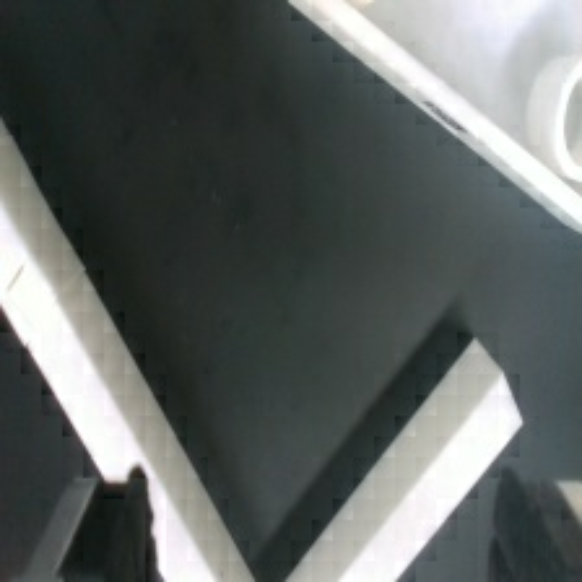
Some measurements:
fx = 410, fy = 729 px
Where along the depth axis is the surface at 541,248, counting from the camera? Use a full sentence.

Seen from the camera, the surface at 541,248 lies at a depth of 224 millimeters.

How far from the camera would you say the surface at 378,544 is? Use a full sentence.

By my estimate, the surface at 378,544 is 215 millimeters from the camera.

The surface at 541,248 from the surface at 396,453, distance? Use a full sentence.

The surface at 541,248 and the surface at 396,453 sit about 101 millimeters from each other.

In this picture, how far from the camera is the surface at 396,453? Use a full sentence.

The surface at 396,453 is at a depth of 231 millimeters.

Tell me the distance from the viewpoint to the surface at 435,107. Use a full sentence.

By my estimate, the surface at 435,107 is 192 millimeters from the camera.

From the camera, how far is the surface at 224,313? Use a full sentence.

Along the camera's viewing axis, the surface at 224,313 is 220 millimeters out.

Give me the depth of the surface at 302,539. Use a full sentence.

The surface at 302,539 lies at roughly 242 millimeters from the camera.

